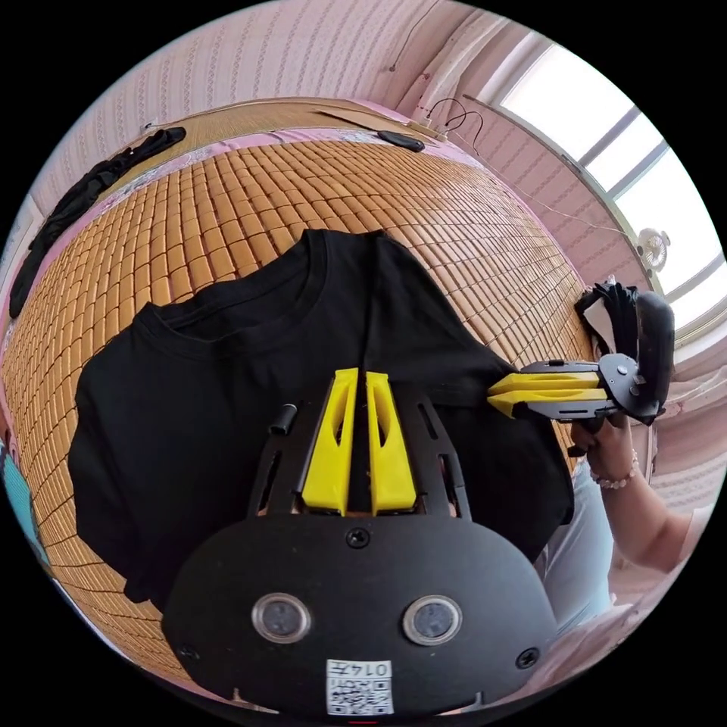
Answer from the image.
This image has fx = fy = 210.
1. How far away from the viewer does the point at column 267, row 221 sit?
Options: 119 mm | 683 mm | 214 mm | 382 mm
214 mm
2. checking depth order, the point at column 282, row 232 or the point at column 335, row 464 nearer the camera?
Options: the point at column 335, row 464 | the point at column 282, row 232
the point at column 335, row 464
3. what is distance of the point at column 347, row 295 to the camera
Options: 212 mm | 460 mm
212 mm
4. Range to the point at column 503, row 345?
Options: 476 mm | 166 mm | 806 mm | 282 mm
282 mm
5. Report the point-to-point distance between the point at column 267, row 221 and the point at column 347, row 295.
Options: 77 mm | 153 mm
153 mm
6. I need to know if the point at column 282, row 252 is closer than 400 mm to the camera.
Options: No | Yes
Yes
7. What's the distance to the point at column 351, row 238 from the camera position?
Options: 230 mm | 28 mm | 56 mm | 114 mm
230 mm
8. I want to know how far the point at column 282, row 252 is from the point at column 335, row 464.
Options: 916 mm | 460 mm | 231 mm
231 mm
